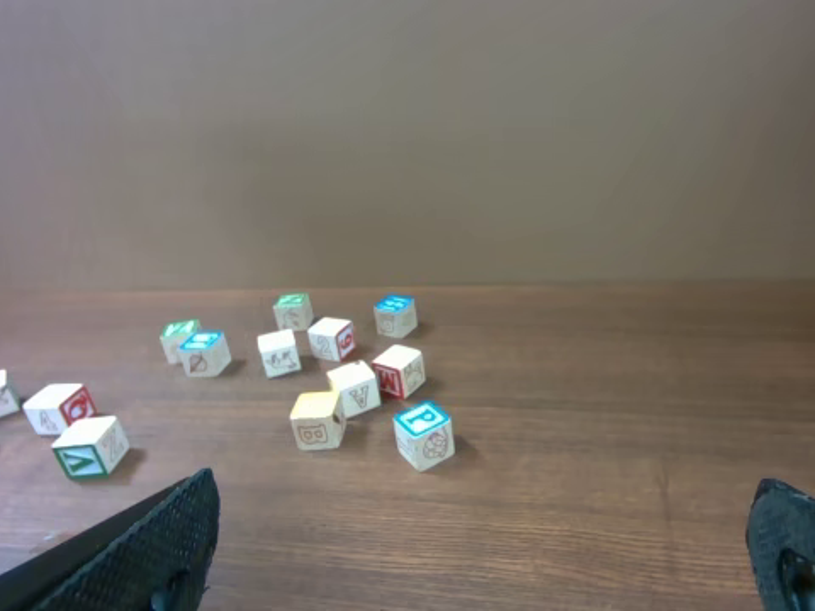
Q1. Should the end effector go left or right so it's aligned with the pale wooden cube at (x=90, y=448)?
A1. That's left.

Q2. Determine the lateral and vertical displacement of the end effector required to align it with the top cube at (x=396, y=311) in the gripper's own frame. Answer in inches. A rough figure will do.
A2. Aligning the claw with the top cube at (x=396, y=311) in the tool frame takes 3 inches to the left and 6 inches down.

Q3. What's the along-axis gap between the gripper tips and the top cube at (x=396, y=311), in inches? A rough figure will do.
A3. It's 16 inches.

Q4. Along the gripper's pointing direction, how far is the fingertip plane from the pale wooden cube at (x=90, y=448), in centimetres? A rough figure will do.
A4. Looks like 23 centimetres.

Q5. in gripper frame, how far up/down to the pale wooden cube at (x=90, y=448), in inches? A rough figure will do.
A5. The up/down offset of the pale wooden cube at (x=90, y=448) from the tool axis, in the gripper's own frame, is 7 inches down.

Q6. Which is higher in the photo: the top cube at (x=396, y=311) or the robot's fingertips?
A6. The top cube at (x=396, y=311) is higher in the photo.

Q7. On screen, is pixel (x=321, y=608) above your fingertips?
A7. No.

